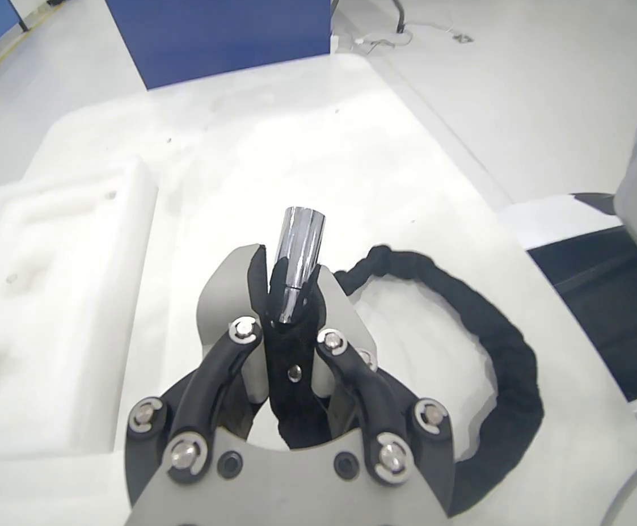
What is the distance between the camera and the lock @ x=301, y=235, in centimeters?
Maybe 11.6 cm.
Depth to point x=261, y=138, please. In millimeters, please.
About 387 mm from the camera.
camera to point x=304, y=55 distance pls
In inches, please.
Point x=304, y=55 sits about 21.7 in away.
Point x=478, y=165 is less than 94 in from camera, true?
Yes
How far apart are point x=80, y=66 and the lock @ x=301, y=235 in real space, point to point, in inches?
Estimated: 132.6 in.
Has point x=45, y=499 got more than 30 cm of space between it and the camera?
No
